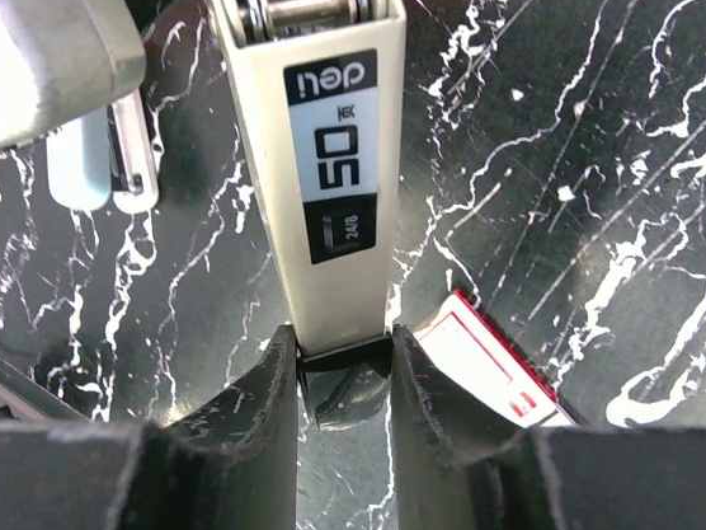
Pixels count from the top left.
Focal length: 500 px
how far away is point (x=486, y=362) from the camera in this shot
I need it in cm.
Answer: 22.9 cm
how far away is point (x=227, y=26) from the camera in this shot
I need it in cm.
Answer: 7.5 cm
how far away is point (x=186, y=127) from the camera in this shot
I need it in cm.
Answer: 28.8 cm
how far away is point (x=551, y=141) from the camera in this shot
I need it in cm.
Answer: 21.8 cm
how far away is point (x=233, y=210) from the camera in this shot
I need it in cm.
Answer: 28.3 cm
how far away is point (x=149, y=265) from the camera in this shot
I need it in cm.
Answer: 31.0 cm
